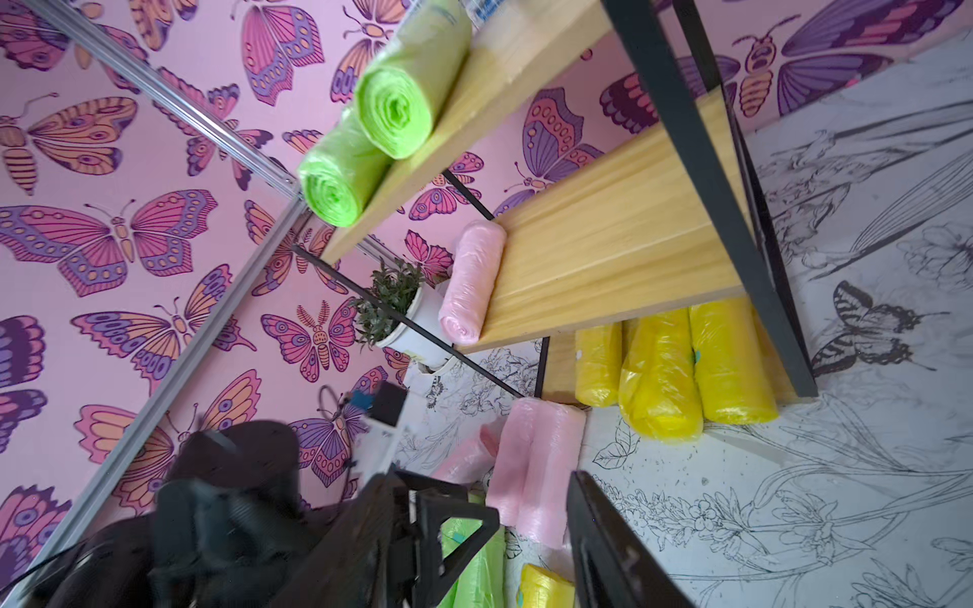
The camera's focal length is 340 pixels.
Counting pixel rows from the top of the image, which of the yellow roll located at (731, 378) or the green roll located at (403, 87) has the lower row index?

the green roll

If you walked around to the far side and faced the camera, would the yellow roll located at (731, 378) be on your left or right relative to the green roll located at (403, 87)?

left

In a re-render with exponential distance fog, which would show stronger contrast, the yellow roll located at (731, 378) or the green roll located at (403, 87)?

the green roll

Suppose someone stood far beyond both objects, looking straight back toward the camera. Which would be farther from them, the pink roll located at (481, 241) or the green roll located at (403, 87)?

the green roll

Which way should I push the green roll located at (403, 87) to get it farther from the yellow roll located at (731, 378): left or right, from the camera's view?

left

